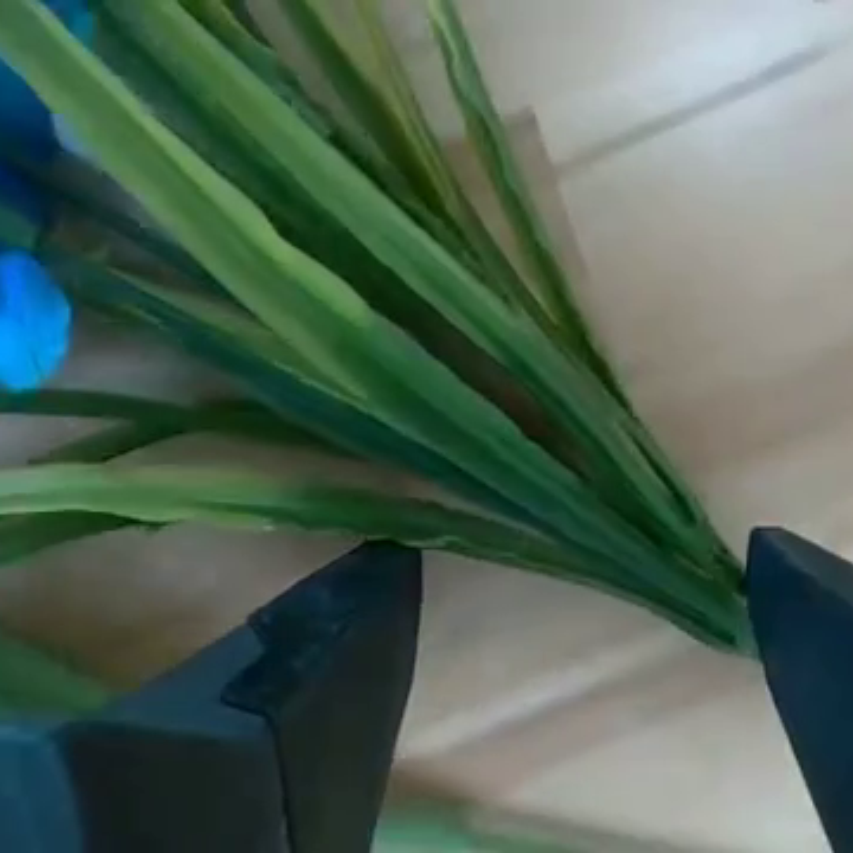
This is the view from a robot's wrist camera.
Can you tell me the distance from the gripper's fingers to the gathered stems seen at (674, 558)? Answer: 11 mm
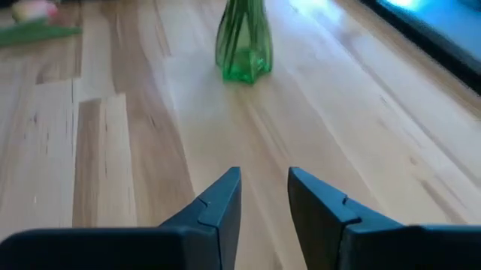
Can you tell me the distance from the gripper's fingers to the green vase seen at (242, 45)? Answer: 172 mm
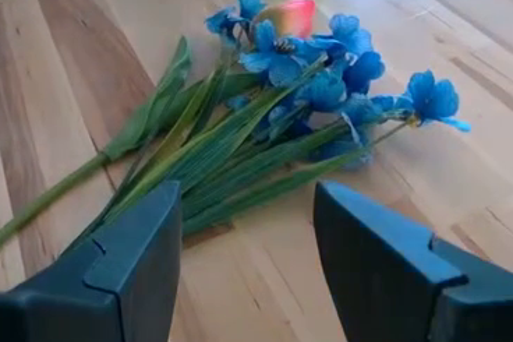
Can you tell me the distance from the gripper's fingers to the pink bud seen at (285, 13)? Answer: 174 mm
